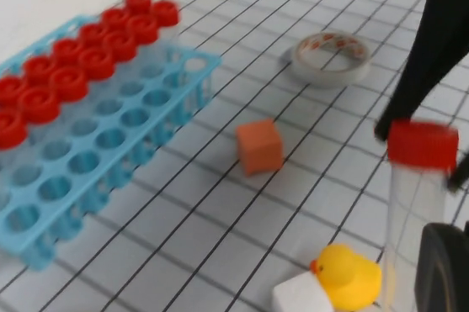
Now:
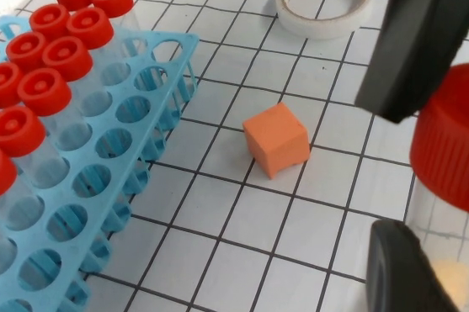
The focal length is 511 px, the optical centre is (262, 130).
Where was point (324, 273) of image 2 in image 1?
[265, 250]
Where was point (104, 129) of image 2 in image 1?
[131, 106]
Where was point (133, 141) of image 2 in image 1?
[149, 118]
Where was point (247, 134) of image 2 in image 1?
[238, 140]
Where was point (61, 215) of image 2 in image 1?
[81, 157]
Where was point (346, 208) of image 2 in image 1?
[296, 210]
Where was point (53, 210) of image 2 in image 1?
[77, 152]
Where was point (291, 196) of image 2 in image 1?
[258, 192]
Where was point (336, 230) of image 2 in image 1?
[284, 223]
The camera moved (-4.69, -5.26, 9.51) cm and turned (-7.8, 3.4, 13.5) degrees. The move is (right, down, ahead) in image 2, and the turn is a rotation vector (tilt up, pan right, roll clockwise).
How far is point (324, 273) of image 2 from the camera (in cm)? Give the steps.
Match in image 1: (265, 250)
Lens distortion: small
Corrected for the turn = (265, 250) rotated by (7.8, -3.4, -13.5) degrees = (254, 179)
Shift in y = 179 − 273 = -94 px
Pixels from centre = 179 − 130 = 49 px
Depth = (focal length × move down − pixels from centre × move ahead) / shift = (511 × (-5.26) − 49 × 9.51) / (-94) = (-2687.86 − 465.99) / (-94) = -3153.85 / (-94) = 33.6 cm
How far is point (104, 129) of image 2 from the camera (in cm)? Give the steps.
Match in image 1: (131, 106)
Lens distortion: small
Corrected for the turn = (131, 106) rotated by (7.8, -3.4, -13.5) degrees = (86, 71)
Shift in y = 71 − 129 = -58 px
Pixels from centre = 71 − 130 = -59 px
Depth = (focal length × move down − pixels from centre × move ahead) / shift = (511 × (-5.26) − (-59) × 9.51) / (-58) = (-2687.86 − (-561.09)) / (-58) = -2126.77 / (-58) = 36.7 cm
